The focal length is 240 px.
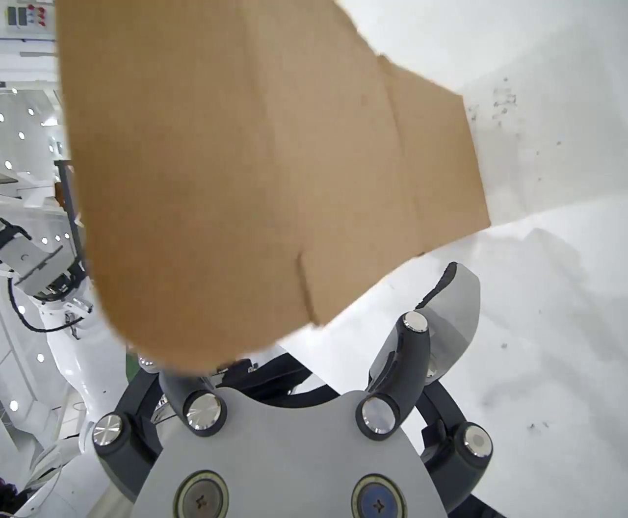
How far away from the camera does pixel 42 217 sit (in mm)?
3589

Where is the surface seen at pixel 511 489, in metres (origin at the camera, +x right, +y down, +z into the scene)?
(0.146, 0.166, 0.141)

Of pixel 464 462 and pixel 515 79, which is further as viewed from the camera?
pixel 515 79

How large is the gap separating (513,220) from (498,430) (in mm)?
142

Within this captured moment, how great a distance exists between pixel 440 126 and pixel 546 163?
56 millimetres

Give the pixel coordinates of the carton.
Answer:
(245, 172)

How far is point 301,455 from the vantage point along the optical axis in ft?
0.16

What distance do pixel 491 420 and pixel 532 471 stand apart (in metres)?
0.04

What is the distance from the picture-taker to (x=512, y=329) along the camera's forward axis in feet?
0.43

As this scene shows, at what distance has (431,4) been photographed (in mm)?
128

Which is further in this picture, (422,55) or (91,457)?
(91,457)

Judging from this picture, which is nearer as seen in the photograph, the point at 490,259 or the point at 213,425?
the point at 213,425

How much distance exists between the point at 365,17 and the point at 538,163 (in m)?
0.16

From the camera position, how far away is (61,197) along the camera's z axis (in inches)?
36.33

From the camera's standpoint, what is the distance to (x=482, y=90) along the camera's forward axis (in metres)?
0.12

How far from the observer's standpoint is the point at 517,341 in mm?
131

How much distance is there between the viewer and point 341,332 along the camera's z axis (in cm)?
26.4

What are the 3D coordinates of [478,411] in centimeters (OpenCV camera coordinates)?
(12.2, 11.2, 15.6)
